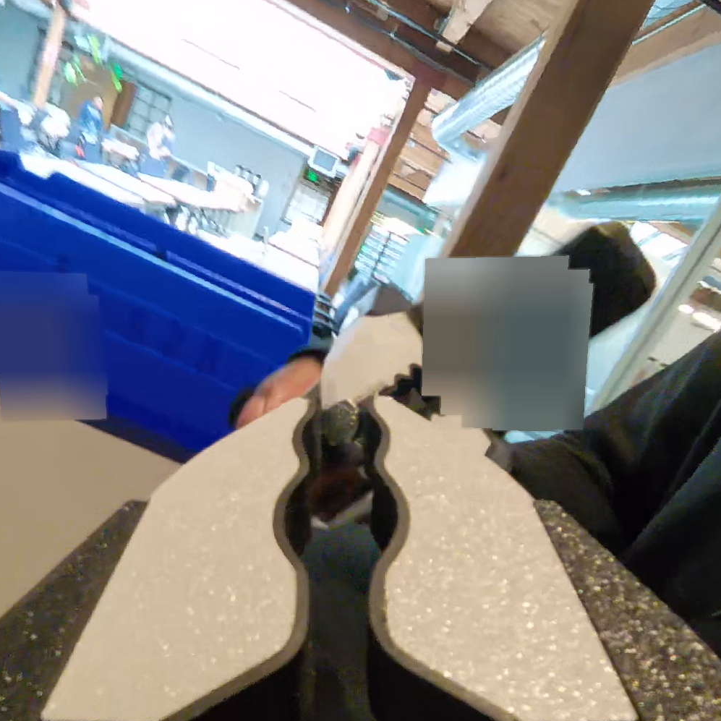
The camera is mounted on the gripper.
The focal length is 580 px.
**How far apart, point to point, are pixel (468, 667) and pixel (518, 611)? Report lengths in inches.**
0.5 in

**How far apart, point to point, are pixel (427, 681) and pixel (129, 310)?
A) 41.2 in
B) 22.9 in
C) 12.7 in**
C

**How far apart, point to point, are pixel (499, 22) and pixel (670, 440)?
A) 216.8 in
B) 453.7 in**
A

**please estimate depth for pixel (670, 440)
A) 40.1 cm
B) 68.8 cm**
A

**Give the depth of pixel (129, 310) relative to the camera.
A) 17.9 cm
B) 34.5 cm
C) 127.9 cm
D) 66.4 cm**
B

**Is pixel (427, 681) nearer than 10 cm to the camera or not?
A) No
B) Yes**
B

